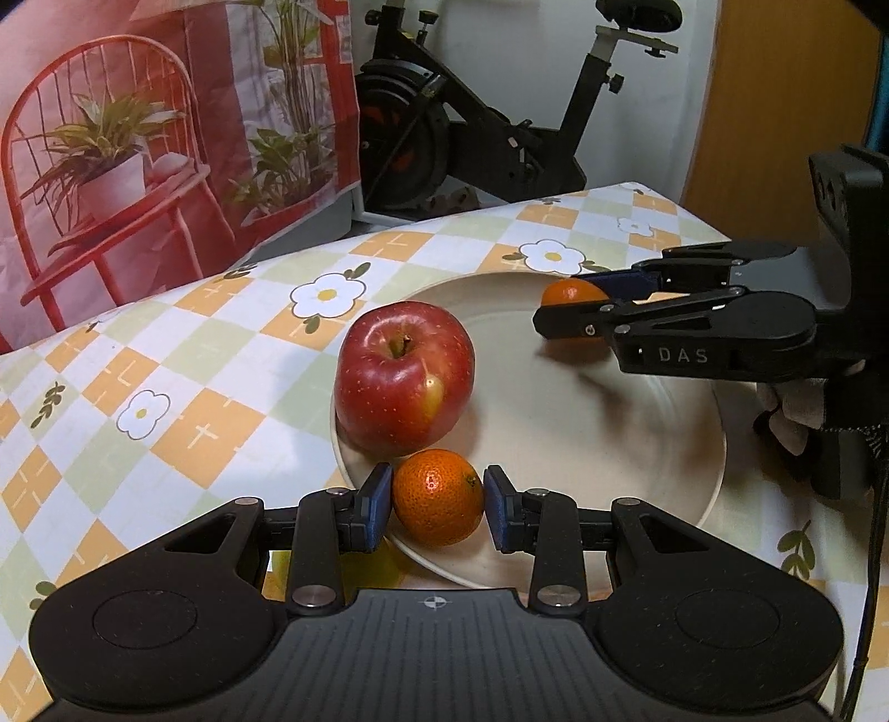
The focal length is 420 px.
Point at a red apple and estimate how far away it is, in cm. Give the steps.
Location: (405, 369)
Endpoints: (337, 369), (471, 391)
Apparent size = √((471 − 337)² + (391 − 369)²) = 136 px
Real size ≈ 5.6 cm
Depth = focal length × real size / apparent size = 420 × 5.6 / 136 = 17.3 cm
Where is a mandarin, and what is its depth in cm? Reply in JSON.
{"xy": [436, 487], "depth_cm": 13.4}
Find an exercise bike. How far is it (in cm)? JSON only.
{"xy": [411, 146], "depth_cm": 108.6}
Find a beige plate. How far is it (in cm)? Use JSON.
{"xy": [557, 415], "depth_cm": 20.8}
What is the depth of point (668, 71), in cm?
80.3
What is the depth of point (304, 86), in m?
0.784
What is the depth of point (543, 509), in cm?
9.6
